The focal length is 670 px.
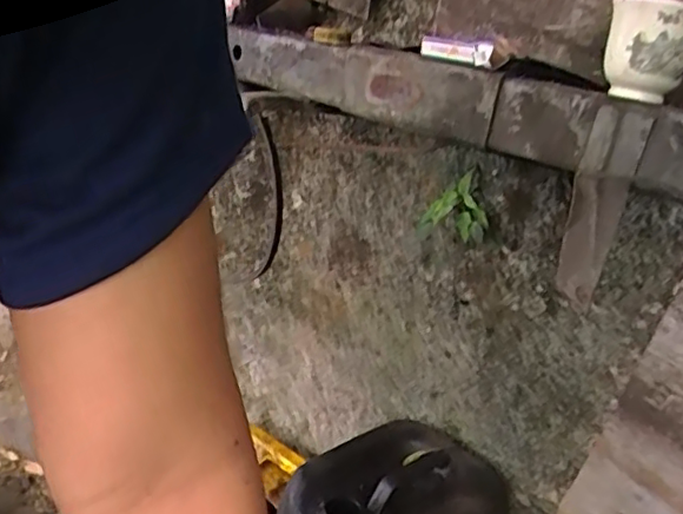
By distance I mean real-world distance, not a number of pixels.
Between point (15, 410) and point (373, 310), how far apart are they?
1037mm

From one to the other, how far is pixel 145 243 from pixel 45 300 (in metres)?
0.046

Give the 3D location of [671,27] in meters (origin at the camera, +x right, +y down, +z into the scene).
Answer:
(0.261, -0.181, 0.526)

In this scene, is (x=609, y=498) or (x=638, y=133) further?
(x=609, y=498)

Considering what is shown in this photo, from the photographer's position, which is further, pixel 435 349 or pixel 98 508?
pixel 435 349

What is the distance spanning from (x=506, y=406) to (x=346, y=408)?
0.310m

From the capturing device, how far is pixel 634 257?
0.717 m

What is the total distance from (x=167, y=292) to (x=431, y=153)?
64.4 centimetres

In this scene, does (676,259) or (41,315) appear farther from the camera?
(676,259)

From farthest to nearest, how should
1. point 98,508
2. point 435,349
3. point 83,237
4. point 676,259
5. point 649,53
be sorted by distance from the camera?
point 435,349
point 676,259
point 649,53
point 98,508
point 83,237

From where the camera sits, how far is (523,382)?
879 millimetres

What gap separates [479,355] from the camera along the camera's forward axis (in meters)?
0.924

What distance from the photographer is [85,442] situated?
0.868ft

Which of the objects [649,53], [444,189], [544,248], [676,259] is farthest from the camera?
[444,189]

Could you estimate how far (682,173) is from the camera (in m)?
0.544

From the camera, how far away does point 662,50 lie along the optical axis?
542 millimetres

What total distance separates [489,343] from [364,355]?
0.229 m

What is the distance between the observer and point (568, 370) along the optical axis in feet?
2.683

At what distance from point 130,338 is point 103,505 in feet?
0.228

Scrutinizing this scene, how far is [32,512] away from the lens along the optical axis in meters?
1.454

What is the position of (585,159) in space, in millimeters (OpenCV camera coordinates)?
(211, -84, 577)

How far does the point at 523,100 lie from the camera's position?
607mm

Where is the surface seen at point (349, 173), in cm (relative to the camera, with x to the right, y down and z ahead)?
(1.1, -12.1, 97.1)
